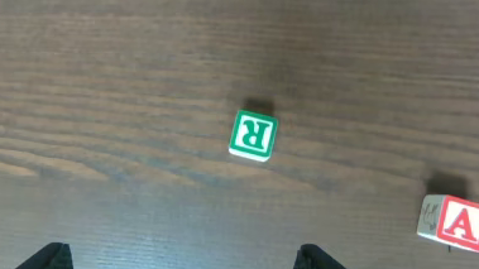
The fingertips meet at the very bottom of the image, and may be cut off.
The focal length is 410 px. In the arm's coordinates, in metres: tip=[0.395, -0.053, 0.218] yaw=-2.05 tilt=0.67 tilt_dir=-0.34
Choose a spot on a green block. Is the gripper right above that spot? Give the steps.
Green block: pixel (255, 125)
Going straight down, the gripper lands at: (207, 222)
Offset right in the picture ~ 0.036 m
Offset up in the picture ~ 0.069 m
Picture right, in the arm's axes = (cos(yaw), sin(yaw)) = (cos(-2.05), sin(-2.05)) = (-0.461, -0.887)
Picture up, in the arm's axes = (-sin(yaw), cos(yaw)) = (0.887, -0.461)
Move = offset right * picture right + offset up * picture up = 0.036 * (-0.461, -0.887) + 0.069 * (0.887, -0.461) = (0.045, -0.064) m
Goal = tip + move = (0.395, -0.053) + (0.045, -0.064) = (0.440, -0.117) m
Distance to move = sqrt(0.045**2 + (-0.064)**2) = 0.078 m
Lined up (within 0.02 m)? 0.078 >= 0.02, so no
